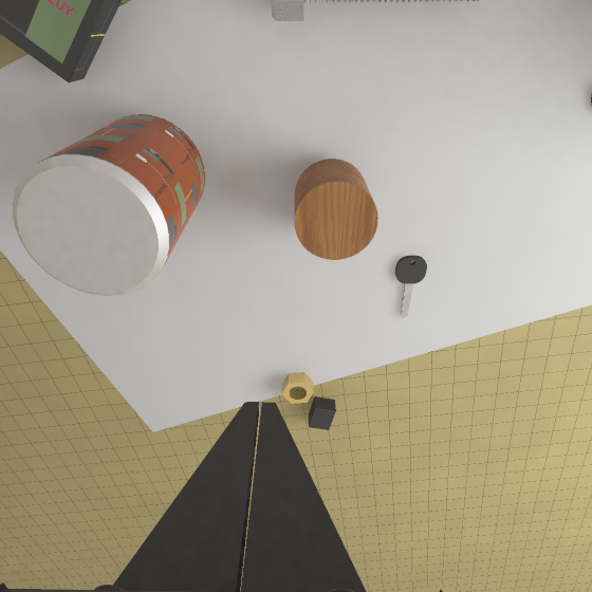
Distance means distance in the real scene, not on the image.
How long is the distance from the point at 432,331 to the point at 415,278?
60 millimetres

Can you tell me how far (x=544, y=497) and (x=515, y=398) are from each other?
177 mm

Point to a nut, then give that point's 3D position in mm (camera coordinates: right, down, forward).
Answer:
(297, 393), at (1, 92, 407)

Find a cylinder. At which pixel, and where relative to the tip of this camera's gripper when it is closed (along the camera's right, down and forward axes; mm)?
(334, 210), offset (33, -83, 143)

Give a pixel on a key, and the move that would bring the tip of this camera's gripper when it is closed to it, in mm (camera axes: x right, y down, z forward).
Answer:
[409,277], offset (100, -45, 222)

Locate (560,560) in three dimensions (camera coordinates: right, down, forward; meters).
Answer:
(0.352, 0.352, 0.578)

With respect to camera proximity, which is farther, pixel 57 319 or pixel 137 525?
pixel 137 525

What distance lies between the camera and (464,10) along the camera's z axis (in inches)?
9.94

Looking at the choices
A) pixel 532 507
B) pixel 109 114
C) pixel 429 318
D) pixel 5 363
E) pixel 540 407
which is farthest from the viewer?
pixel 532 507

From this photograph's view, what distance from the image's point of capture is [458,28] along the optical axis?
257 mm

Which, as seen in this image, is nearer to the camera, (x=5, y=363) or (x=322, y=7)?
(x=322, y=7)

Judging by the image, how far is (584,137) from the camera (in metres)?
0.290

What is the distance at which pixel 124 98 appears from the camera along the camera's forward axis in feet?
0.911

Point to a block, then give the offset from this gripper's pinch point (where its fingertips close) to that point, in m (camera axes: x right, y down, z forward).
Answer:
(321, 412), offset (0.034, 0.079, 0.285)

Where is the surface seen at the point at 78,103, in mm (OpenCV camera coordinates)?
(-140, -124, 279)

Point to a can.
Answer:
(110, 205)

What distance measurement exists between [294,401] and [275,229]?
166 millimetres

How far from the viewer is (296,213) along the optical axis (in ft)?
0.868

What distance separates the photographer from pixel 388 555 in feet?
1.872

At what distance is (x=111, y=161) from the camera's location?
0.196 meters

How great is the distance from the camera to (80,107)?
0.920 ft

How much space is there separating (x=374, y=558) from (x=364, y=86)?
570mm
